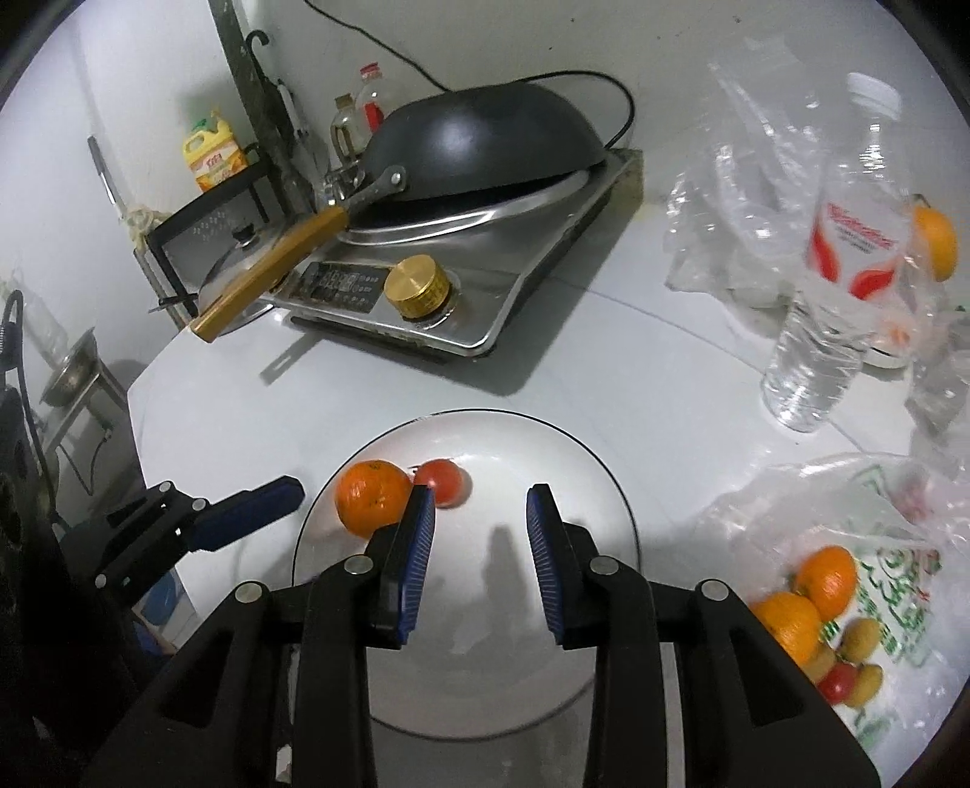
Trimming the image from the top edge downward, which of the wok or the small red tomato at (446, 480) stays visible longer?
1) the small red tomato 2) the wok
1
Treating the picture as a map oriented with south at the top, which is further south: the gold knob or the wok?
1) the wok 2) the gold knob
1
